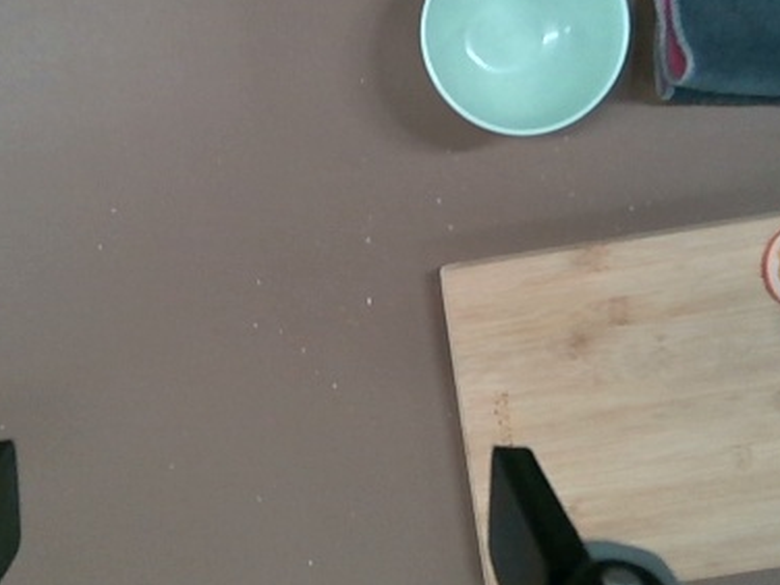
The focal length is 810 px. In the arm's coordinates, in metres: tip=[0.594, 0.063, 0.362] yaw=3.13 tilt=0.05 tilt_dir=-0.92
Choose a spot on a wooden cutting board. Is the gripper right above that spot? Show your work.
Wooden cutting board: pixel (666, 393)
Going straight down, the gripper lands at: (309, 221)
Offset right in the picture ≈ 0.232 m
Offset up in the picture ≈ -0.113 m
Picture right, in the arm's axes = (cos(yaw), sin(yaw)) = (cos(3.13), sin(3.13)) = (-1.000, 0.012)
Picture up, in the arm's axes = (-sin(yaw), cos(yaw)) = (-0.012, -1.000)
Move = offset right × picture right + offset up × picture up = 0.232 × (-1.000, 0.012) + (-0.113) × (-0.012, -1.000) = (-0.231, 0.116) m
Target = tip + move = (0.594, 0.063) + (-0.231, 0.116) = (0.363, 0.179) m
Length of the move = √((-0.231)² + 0.116²) = 0.258 m
Lined up (within 0.02 m)? 0.258 ≥ 0.02, so no
